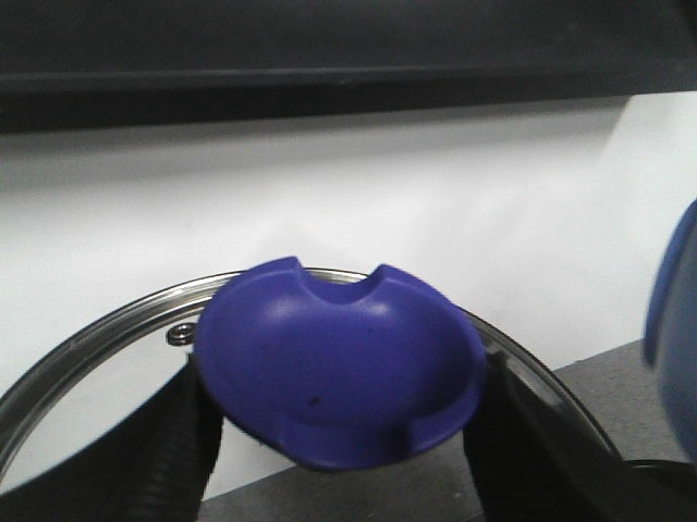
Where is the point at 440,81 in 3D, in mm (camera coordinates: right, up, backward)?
(47, 82, -277)

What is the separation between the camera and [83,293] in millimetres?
301

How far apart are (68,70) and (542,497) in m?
0.21

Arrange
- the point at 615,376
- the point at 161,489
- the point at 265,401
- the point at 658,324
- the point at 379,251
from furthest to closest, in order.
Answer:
the point at 615,376, the point at 379,251, the point at 658,324, the point at 265,401, the point at 161,489

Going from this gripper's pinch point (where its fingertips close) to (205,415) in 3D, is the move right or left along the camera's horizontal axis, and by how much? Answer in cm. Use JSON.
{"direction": "left", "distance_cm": 2.3}

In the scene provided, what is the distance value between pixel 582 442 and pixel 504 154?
13.99 inches

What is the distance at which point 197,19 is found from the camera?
0.758ft

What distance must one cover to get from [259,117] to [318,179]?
0.334ft

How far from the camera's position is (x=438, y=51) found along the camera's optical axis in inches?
11.06

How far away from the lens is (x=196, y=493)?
7.7 cm

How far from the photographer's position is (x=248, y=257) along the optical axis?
0.34 meters

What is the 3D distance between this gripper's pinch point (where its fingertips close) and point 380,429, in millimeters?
15

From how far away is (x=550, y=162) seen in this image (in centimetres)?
43.9

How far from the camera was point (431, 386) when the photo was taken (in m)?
0.11

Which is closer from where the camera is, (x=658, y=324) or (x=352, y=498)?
(x=658, y=324)

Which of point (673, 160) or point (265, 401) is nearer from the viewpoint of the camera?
point (265, 401)

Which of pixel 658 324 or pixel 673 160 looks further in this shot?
pixel 673 160

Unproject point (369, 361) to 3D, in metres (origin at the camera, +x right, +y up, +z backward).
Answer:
(0.005, -0.027, -0.121)

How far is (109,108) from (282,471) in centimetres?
33.2

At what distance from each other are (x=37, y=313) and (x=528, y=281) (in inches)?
15.17

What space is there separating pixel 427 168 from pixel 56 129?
24.2 cm

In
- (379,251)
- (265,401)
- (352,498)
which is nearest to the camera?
(265,401)

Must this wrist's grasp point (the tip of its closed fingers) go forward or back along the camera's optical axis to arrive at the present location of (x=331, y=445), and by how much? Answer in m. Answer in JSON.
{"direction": "back", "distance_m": 0.019}

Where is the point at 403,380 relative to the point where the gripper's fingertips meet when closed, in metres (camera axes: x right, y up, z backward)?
(0.012, 0.002, -0.001)

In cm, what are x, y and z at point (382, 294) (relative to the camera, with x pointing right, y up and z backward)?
(0.8, -1.3, -13.2)

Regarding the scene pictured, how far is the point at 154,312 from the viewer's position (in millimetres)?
173

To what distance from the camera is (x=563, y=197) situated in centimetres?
46.5
